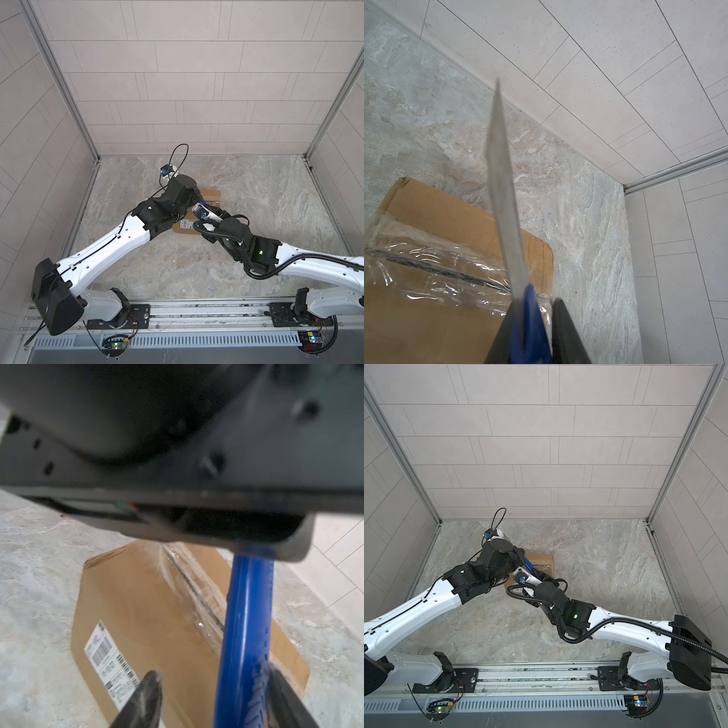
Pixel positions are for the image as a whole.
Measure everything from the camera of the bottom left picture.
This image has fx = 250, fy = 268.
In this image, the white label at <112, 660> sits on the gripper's left.
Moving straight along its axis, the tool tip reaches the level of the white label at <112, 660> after 86 millimetres.
